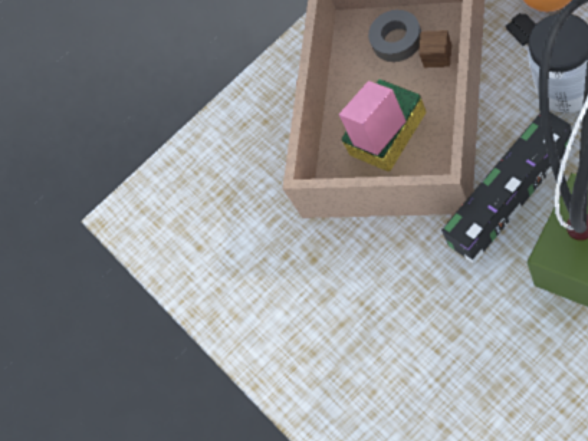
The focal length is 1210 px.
### The spot at pixel column 275, row 22 vs the plug at column 521, row 28: is the first one farther from the camera? (Y/N)
Y

### Tell me if the box at column 505, row 190 is beyond 200 centimetres from the camera. (Y/N)
N

### Work out how far the block at column 373, row 117 is from the camera's viewpoint. Measure in cm. Number only.
132

### Nearer to camera: the spot at pixel column 446, row 9, or the spot at pixel column 282, row 13?
spot at pixel column 446, row 9

### Can you tell how far the spot at pixel column 223, row 140 is from the camera? Measure in cm. Number only.
149

### If I'm looking through this camera, how far away is the spot at pixel column 58, row 219? Measure in cm. Number only.
241

### Along the viewing direction, how far away is the spot at pixel column 328, row 145? Measure in cm. Number only.
143

